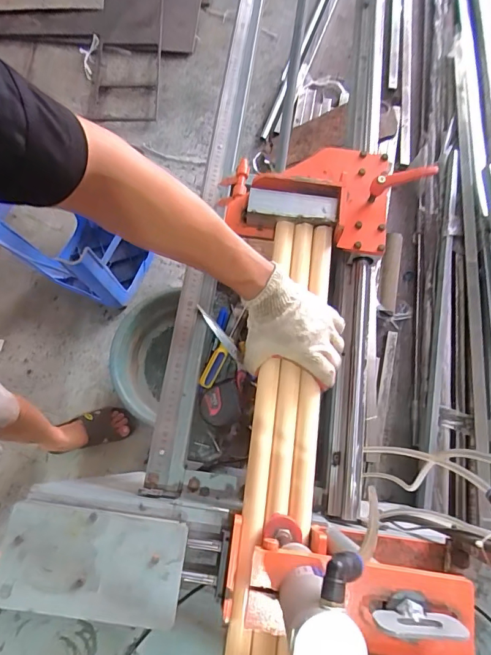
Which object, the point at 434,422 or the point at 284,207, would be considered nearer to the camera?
the point at 284,207

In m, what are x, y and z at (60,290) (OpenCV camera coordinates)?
(-0.614, -0.123, 1.378)

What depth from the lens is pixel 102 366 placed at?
1246 millimetres

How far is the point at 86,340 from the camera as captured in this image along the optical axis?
1293 millimetres

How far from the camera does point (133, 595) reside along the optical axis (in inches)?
17.51

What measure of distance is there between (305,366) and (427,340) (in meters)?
0.958

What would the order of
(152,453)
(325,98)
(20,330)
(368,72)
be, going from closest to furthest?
(152,453), (368,72), (20,330), (325,98)

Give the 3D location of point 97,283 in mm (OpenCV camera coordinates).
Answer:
(-386, -114, 1078)

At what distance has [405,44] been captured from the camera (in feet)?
6.770

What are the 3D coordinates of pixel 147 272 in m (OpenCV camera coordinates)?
(-0.321, -0.179, 1.353)

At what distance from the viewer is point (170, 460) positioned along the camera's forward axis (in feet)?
1.896

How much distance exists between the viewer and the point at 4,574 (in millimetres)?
457

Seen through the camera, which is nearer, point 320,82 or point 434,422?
point 434,422

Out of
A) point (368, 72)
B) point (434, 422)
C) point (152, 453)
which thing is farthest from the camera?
point (434, 422)

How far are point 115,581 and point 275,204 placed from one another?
505 mm

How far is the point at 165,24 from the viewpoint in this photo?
5.645ft

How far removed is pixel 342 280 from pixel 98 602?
0.547 metres

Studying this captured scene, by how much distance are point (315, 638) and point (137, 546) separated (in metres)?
0.314

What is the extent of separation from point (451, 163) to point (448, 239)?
354mm

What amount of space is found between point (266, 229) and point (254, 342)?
7.60 inches

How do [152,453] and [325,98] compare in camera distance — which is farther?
[325,98]

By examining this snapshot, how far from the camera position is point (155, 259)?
4.479 ft

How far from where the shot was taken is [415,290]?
4.694 feet
